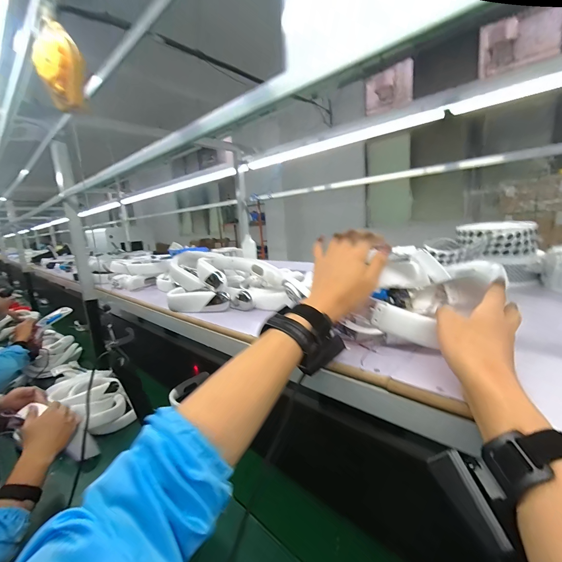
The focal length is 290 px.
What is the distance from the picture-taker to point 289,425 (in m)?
0.992

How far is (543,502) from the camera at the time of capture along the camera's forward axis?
198 mm

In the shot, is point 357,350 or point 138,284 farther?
point 138,284

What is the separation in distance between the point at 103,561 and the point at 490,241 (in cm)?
95.8

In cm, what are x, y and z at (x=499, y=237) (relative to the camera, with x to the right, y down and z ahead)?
(58.8, -11.6, 77.9)

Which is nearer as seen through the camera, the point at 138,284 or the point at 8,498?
the point at 8,498

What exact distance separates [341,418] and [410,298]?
658mm

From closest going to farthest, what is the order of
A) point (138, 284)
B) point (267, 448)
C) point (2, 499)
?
point (2, 499)
point (267, 448)
point (138, 284)

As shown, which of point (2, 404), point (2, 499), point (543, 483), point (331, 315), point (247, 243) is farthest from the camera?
point (247, 243)

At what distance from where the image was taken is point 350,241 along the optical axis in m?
0.455

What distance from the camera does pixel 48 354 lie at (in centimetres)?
139.7

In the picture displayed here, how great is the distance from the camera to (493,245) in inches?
31.24

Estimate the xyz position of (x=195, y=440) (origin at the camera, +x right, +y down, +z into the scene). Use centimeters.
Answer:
(-7.9, 14.6, 26.5)

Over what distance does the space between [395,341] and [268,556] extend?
1.601 feet

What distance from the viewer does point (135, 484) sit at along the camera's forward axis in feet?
0.759

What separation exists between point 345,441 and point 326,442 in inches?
2.56

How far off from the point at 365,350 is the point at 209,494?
0.288 metres

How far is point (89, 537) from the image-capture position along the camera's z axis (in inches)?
7.91

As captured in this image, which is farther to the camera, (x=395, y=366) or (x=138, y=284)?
(x=138, y=284)

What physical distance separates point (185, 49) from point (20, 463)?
5.858 ft

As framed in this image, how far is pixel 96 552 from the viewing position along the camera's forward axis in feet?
0.640

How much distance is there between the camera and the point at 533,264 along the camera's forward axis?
77.1cm

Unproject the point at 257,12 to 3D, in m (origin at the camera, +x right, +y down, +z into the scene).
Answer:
(-0.131, -1.504, 1.624)
